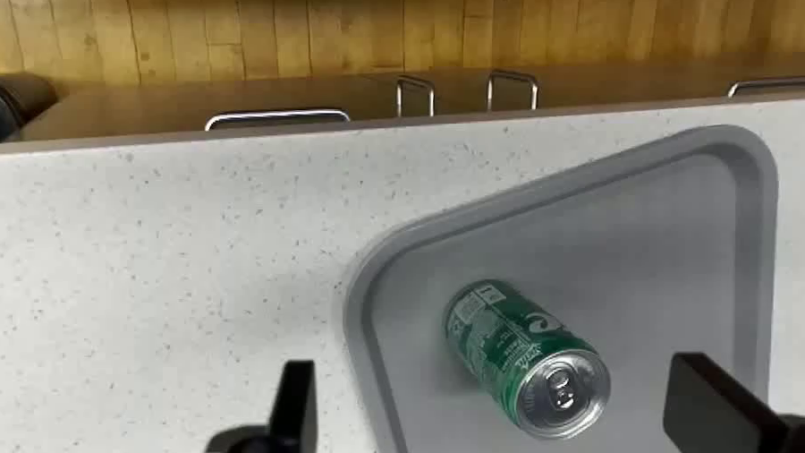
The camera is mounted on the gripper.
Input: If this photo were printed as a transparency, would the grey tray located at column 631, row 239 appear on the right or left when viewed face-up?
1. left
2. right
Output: 2.
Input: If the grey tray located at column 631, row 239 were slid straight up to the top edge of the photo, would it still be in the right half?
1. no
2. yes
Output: 2.
